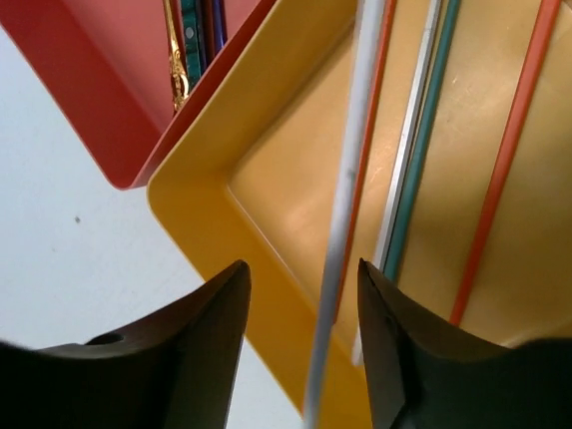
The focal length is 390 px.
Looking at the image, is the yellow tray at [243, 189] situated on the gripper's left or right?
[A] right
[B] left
B
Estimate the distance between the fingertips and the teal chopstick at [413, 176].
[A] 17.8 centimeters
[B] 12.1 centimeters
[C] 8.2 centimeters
C
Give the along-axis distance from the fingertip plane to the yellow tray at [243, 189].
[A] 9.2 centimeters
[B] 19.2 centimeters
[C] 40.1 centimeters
A
